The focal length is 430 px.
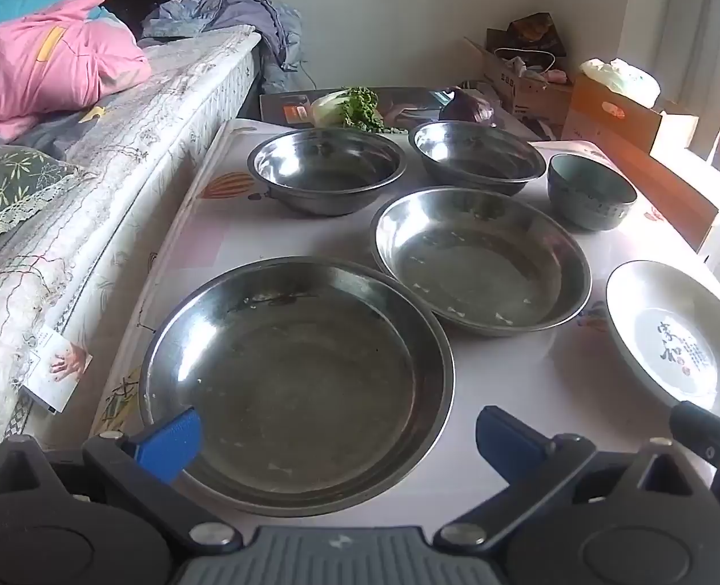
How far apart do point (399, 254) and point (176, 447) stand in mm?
294

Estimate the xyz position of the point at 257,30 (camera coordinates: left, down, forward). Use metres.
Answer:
(0.341, -0.917, 1.252)

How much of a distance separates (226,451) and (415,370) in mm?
134

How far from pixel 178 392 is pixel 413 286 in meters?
0.204

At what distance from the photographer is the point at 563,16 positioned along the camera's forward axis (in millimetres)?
1427

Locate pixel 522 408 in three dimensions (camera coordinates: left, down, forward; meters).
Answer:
(-0.116, 0.081, 0.279)

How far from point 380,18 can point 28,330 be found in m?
1.903

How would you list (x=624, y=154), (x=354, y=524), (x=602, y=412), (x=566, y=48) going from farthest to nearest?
(x=566, y=48)
(x=624, y=154)
(x=602, y=412)
(x=354, y=524)

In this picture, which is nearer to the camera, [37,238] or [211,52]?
[37,238]

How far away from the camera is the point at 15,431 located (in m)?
0.248

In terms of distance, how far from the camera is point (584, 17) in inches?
51.45

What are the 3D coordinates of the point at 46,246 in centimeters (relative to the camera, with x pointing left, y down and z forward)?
(26.7, -4.3, 29.2)

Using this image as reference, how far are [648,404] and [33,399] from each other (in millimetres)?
491

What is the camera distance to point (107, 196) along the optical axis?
39.3cm

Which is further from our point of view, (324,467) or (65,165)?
(65,165)

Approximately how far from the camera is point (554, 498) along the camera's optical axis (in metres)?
0.068

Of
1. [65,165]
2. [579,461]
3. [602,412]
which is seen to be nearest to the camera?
[579,461]

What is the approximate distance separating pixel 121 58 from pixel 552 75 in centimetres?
155.0

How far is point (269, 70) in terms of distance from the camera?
5.192ft

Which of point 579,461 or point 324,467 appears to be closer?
point 579,461

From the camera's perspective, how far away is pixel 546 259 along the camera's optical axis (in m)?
0.379

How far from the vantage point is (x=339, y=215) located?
17.02 inches

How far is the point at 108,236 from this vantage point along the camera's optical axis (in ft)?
1.352
